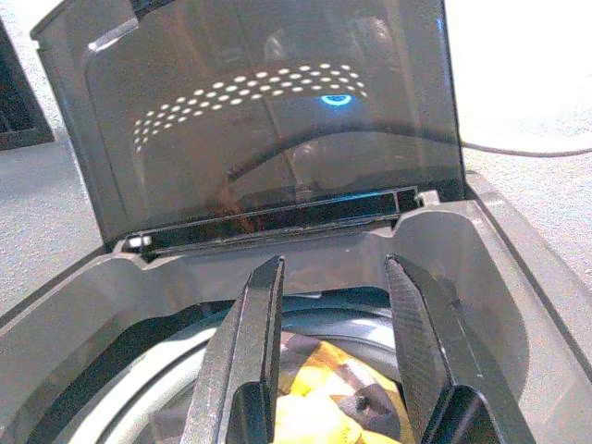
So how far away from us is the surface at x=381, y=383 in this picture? 387 mm
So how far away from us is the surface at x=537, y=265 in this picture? 216 mm
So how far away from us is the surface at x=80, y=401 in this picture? 390 mm
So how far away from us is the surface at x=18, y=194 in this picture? 551 mm
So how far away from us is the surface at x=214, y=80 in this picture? 393 mm
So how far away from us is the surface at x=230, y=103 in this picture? 400 mm
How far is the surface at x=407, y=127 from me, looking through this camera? 361 mm
